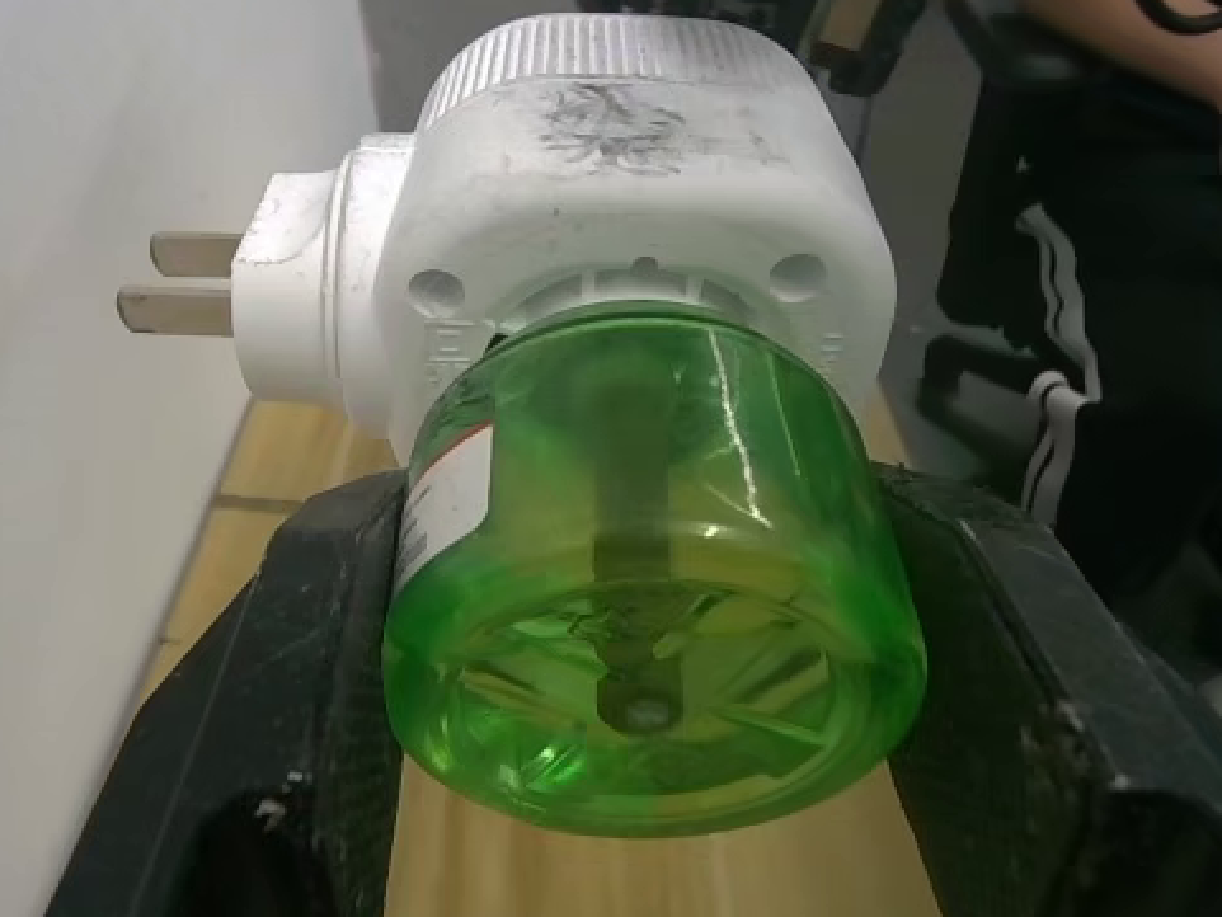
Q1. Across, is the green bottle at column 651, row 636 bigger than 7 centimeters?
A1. no

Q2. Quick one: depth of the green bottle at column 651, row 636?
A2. 7 centimeters

